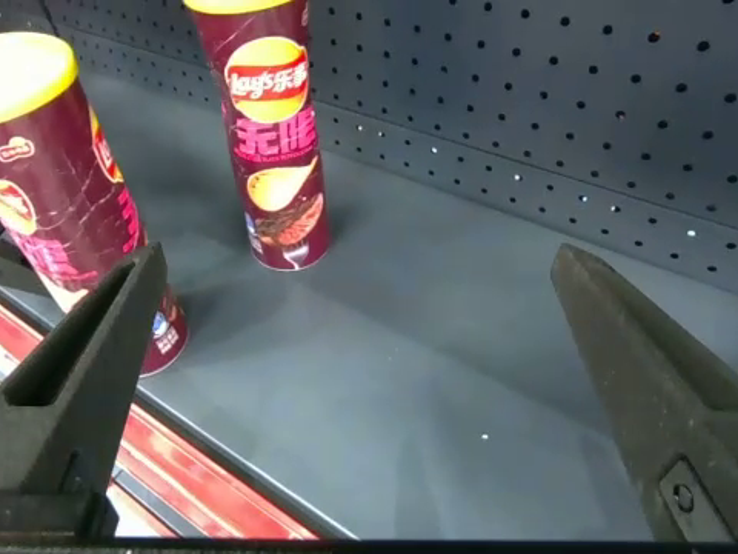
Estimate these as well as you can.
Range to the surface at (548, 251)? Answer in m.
0.420
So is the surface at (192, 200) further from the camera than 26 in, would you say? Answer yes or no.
No
